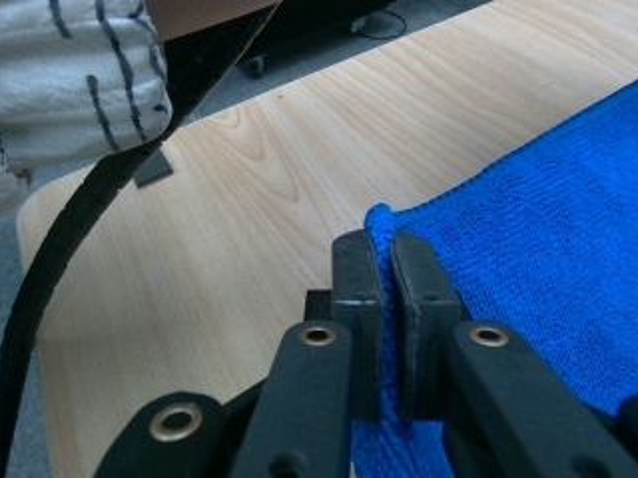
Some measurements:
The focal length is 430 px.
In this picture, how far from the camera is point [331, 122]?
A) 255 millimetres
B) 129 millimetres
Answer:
A)
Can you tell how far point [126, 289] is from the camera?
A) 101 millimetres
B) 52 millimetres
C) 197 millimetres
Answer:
C)
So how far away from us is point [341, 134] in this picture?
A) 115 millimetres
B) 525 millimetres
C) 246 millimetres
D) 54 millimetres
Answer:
C)
